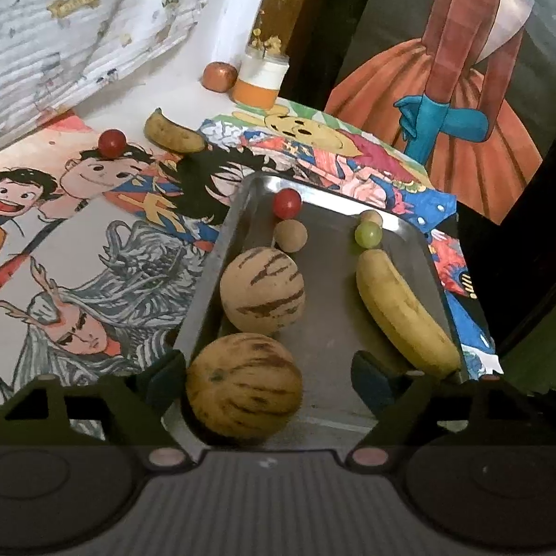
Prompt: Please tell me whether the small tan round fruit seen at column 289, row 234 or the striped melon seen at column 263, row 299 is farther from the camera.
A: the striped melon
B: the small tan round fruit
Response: B: the small tan round fruit

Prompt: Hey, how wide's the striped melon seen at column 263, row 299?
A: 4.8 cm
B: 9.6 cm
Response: A: 4.8 cm

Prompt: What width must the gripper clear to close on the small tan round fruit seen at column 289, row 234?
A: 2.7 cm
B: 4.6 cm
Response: A: 2.7 cm

